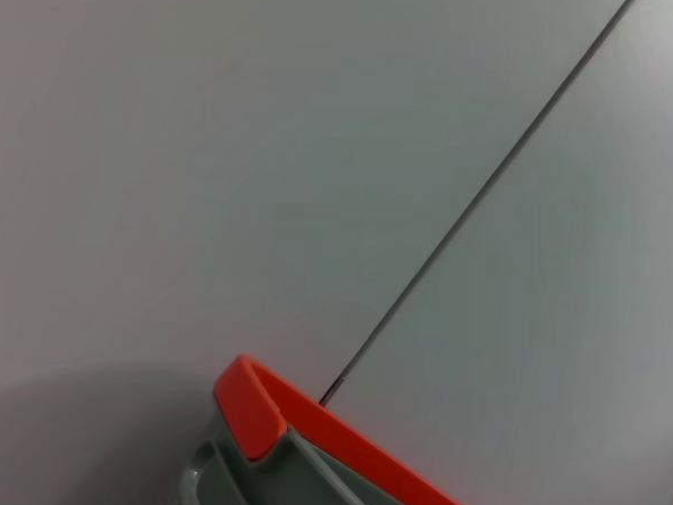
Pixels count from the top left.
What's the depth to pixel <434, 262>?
~51.7 centimetres
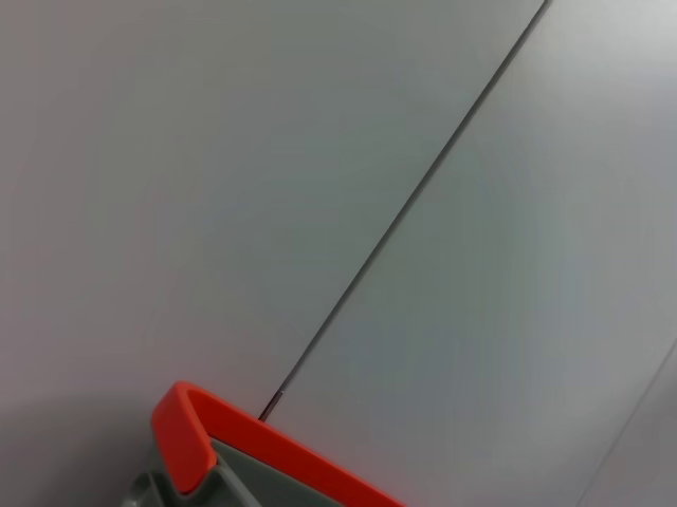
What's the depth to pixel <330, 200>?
~49.0 centimetres
